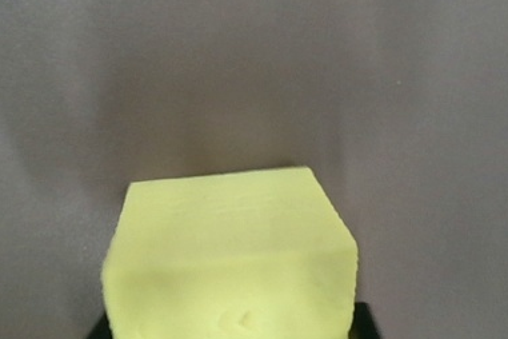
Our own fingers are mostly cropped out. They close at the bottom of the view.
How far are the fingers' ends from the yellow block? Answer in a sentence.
The fingertips are 50 mm from the yellow block.
